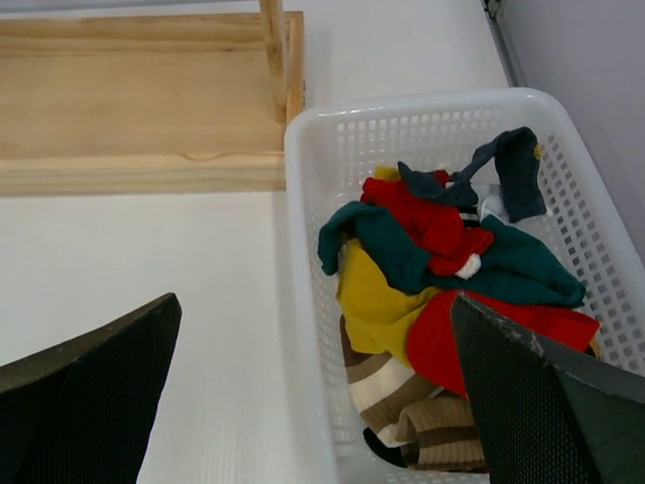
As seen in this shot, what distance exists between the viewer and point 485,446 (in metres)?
0.121

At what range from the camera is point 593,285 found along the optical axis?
370 millimetres

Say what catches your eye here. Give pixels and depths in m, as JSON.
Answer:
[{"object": "white basket", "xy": [414, 118], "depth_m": 0.426}]

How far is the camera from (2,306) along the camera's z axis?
442 mm

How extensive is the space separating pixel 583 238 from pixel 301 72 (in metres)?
0.344

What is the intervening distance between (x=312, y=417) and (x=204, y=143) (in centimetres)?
35.2

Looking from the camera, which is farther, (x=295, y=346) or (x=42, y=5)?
(x=42, y=5)

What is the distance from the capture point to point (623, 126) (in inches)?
16.74

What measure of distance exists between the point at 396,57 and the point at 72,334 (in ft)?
1.665

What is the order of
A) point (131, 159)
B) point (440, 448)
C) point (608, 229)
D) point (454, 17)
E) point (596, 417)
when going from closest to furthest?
point (596, 417), point (440, 448), point (608, 229), point (131, 159), point (454, 17)

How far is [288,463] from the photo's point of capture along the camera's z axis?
37.7 cm

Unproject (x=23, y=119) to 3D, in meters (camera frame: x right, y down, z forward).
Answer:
(-0.372, -0.152, 0.542)

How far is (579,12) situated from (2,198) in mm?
680

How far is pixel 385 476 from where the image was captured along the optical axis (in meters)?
0.345

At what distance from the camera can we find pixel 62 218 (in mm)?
485

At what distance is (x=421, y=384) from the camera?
1.173 ft

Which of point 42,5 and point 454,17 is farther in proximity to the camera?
point 42,5

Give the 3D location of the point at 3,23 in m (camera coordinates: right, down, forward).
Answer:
(-0.404, -0.278, 0.553)
